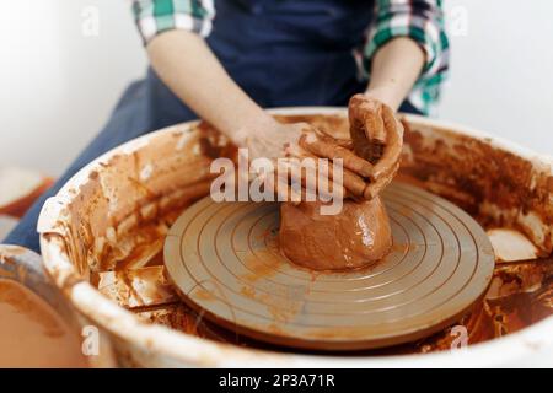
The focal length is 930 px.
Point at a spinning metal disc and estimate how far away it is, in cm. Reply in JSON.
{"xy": [329, 301], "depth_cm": 82.4}
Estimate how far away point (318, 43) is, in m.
1.211
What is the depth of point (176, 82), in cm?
103.9
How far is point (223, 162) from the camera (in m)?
1.109
